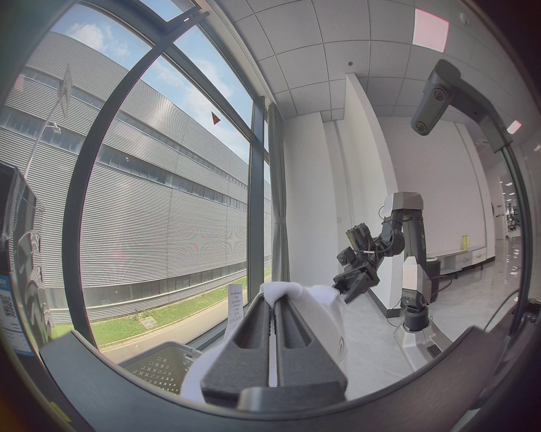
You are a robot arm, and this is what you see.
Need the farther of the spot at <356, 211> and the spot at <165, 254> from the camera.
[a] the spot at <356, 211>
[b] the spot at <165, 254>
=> [a]
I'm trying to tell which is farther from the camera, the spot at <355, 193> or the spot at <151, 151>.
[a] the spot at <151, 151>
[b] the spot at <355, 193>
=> [b]
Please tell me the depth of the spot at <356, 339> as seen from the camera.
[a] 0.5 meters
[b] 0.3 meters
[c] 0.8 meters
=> [c]
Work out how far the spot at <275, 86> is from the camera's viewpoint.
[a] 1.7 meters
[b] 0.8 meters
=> [a]
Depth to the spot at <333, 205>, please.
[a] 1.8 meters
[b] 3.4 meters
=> [a]
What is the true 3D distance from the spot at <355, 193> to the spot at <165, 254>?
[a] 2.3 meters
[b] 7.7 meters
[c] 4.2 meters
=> [a]
